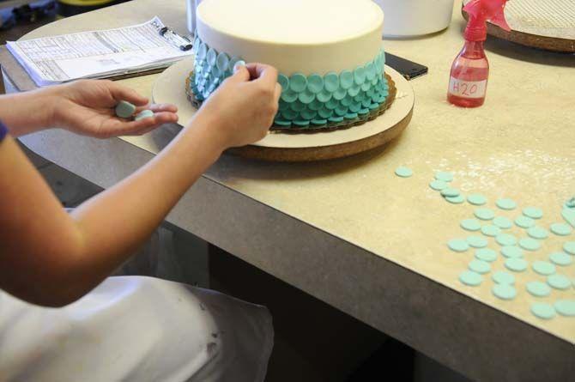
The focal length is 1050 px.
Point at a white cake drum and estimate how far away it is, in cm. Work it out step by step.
Pixel: (301, 141)
Edge pixels: (154, 100), (399, 133)
Span in pixels = sqrt((399 - 154)^2 + (133 - 100)^2) = 247 px
Real span: about 29.9 cm
Distance from the camera = focal length * real span / span in pixels = 1050 * 29.9 / 247 = 127.1 cm
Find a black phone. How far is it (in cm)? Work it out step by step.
Pixel: (405, 66)
Edge pixels: (385, 57), (426, 73)
Span in pixels = sqrt((426 - 385)^2 + (73 - 57)^2) = 44 px
Real span: about 6.4 cm
Distance from the camera = focal length * real span / span in pixels = 1050 * 6.4 / 44 = 152.7 cm
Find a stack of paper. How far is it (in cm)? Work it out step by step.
Pixel: (96, 53)
Edge pixels: (19, 60), (190, 51)
Span in pixels = sqrt((190 - 19)^2 + (60 - 51)^2) = 171 px
Real span: about 26.1 cm
Distance from the camera = focal length * real span / span in pixels = 1050 * 26.1 / 171 = 160.3 cm
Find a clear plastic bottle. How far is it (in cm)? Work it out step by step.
Pixel: (469, 76)
Edge pixels: (463, 106), (475, 41)
Span in pixels = sqrt((475 - 463)^2 + (106 - 41)^2) = 66 px
Real span: about 9.0 cm
Distance from the camera = focal length * real span / span in pixels = 1050 * 9.0 / 66 = 143.2 cm
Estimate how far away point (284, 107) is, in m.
1.27
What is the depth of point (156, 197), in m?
1.08
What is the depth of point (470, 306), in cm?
108.2
